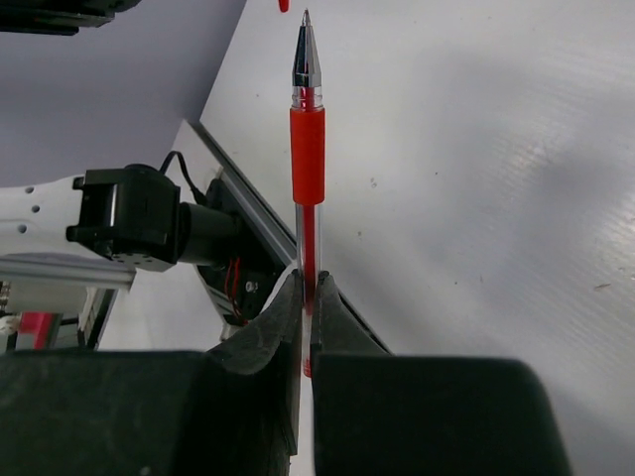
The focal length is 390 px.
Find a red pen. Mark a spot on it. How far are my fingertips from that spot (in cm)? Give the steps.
Where the fingertips would meet: pixel (310, 285), depth ≈ 14.9 cm
Red pen: pixel (308, 109), depth ≈ 11.6 cm
Ahead = object depth - fingertip depth = 11.6 - 14.9 = -3.3 cm
Right of the fingertips ≈ 0.0 cm
Down from the fingertips ≈ -5.7 cm
Distance = sqrt(ahead^2 + right^2 + down^2) = sqrt((-3.3)^2 + 0.0^2 + (-5.7)^2) = 6.6 cm
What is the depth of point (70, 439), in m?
0.030
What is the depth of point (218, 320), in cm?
44.1
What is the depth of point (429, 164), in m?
0.263
